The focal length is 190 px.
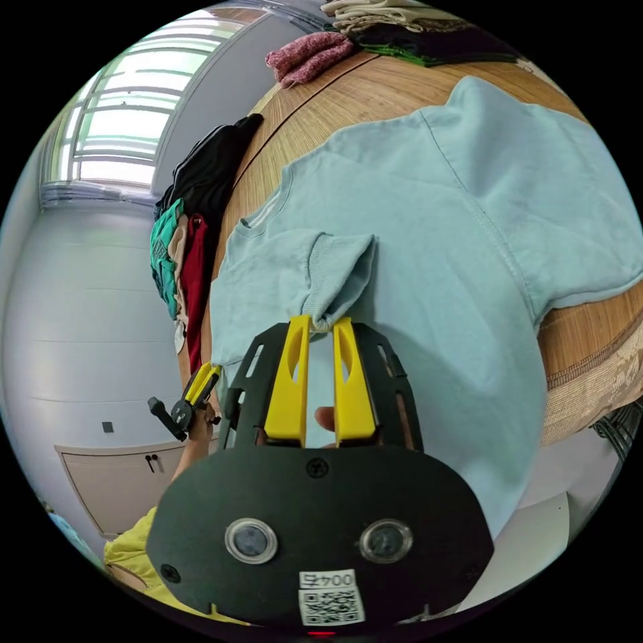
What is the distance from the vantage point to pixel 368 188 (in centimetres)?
20.4

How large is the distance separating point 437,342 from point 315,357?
0.522 ft

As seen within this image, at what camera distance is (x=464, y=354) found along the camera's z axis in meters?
0.132

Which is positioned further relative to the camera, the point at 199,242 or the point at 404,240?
the point at 199,242

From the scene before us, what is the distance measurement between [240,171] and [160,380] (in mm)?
2154

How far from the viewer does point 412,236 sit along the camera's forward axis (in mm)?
168

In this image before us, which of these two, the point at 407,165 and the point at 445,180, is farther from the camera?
the point at 407,165

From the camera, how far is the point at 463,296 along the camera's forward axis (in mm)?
134

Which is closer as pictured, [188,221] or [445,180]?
[445,180]

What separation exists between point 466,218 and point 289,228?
0.287 metres

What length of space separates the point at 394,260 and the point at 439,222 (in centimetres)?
6.2

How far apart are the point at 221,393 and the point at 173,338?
1894mm

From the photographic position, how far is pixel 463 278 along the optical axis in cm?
13.3

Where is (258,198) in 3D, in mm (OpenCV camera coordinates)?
(-181, -361, 442)

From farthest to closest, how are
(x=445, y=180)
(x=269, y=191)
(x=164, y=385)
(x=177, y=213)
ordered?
(x=164, y=385)
(x=177, y=213)
(x=269, y=191)
(x=445, y=180)

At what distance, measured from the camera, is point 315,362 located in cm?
25.8

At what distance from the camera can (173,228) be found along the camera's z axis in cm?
60.0

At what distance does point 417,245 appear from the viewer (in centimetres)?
16.5

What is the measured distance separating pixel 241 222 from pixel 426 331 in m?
0.517

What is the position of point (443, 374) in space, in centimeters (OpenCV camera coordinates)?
(10.9, 4.3, 14.5)

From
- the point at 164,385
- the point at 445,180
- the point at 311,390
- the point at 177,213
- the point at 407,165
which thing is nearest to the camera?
the point at 445,180

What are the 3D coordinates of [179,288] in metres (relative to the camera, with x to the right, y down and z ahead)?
(-0.734, -0.192, 0.780)

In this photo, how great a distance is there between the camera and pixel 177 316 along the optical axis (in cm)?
97.7
